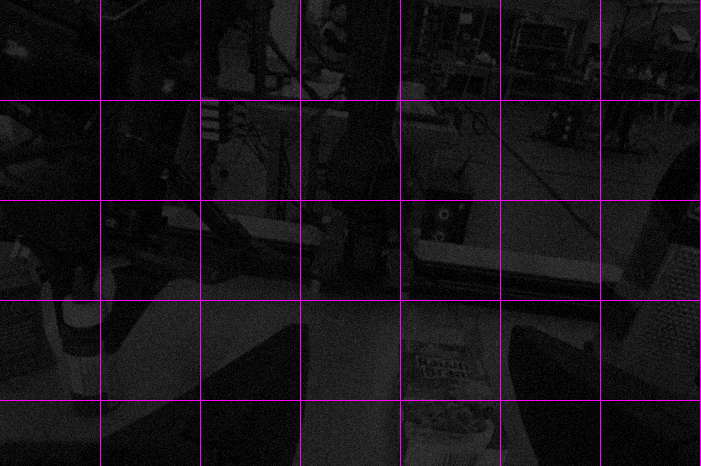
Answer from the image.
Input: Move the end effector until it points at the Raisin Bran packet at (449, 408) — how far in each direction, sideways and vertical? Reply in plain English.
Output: To line the gripper up with the Raisin Bran packet at (449, 408), it should move 49 mm right and 174 mm down.
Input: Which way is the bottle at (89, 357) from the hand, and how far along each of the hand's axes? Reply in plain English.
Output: Your fingertips get to the bottle at (89, 357) if you move the hand 214 mm left, 130 mm down and 206 mm forward.
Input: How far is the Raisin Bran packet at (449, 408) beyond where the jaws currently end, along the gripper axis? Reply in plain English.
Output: In the gripper's forward direction, the gap from the tips to the Raisin Bran packet at (449, 408) measures 206 mm.
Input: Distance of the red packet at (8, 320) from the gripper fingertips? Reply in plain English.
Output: From the end effector fingertips to the red packet at (8, 320) it is 391 mm.
